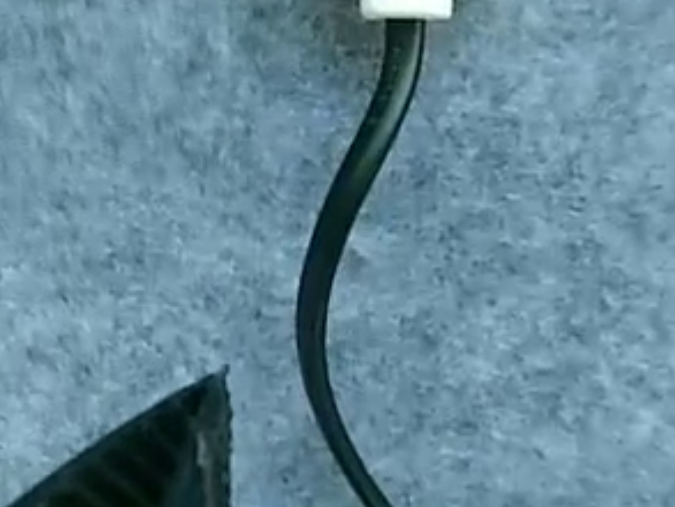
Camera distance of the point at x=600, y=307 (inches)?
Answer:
5.9
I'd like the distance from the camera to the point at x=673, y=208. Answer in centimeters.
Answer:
14.4
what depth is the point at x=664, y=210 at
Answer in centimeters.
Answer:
14.4
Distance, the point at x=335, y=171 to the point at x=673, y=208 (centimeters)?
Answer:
4.7
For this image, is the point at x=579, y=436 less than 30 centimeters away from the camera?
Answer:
Yes
